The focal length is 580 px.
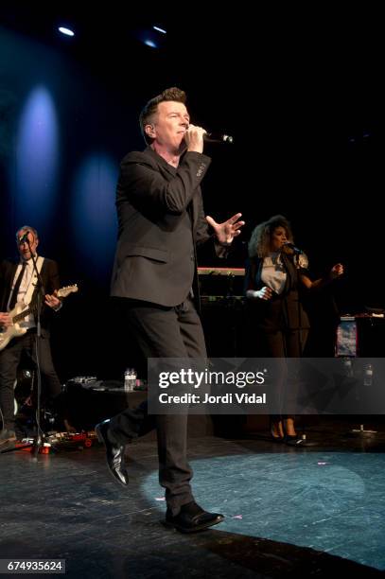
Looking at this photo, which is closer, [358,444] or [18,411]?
[358,444]

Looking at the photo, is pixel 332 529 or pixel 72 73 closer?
pixel 332 529

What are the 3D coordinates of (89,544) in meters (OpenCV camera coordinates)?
(-0.43, 1.06, 2.42)

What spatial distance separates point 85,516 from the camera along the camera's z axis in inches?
113

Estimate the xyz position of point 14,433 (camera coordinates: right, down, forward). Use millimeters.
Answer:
(-1673, 1357, 5453)

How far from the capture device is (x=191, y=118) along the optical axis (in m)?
8.43

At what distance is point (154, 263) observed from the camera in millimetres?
2627

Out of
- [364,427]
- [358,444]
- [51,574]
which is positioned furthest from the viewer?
[364,427]

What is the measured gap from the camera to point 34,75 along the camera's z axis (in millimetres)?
7059

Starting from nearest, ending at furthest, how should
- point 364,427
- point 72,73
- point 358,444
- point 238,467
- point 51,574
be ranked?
point 51,574
point 238,467
point 358,444
point 364,427
point 72,73

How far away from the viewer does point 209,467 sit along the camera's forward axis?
13.5 ft

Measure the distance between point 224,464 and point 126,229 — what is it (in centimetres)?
225

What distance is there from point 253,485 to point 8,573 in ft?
5.84

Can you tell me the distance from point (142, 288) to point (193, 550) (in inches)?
43.5

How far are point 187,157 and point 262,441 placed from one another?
334cm

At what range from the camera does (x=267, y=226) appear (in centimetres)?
541

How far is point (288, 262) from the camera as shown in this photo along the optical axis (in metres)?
5.31

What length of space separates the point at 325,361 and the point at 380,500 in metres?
4.00

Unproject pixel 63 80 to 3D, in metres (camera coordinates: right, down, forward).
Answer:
(-1.63, -2.64, 7.33)

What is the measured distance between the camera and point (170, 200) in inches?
100

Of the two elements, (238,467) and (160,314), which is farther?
(238,467)

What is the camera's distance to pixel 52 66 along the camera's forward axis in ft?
23.7

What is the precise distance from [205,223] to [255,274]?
2.39 m
